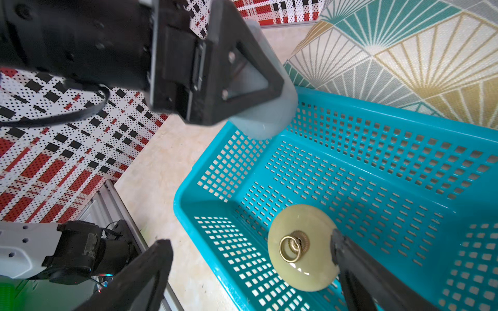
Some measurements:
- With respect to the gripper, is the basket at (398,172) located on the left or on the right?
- Right
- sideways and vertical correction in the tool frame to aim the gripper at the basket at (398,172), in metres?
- Right by 0.204 m and down by 0.041 m
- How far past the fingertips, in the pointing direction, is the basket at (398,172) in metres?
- 0.143 m
